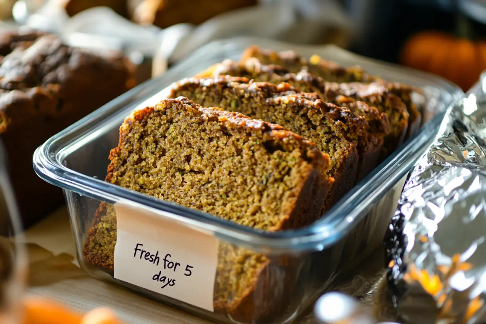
the white paper label at (165, 256) distance to camera (mm) = 357
the point at (167, 128) depth estimate (mm) = 367
measured distance the point at (125, 265) to the white paper label at (165, 256) (mm) = 24
the point at (221, 168) distance from viewpoint (mm) = 354
camera range to the point at (125, 265) (mm) = 369
the point at (123, 276) observed depth (mm) = 374
measured distance the point at (221, 168) to the point at (123, 276) (mm) = 72
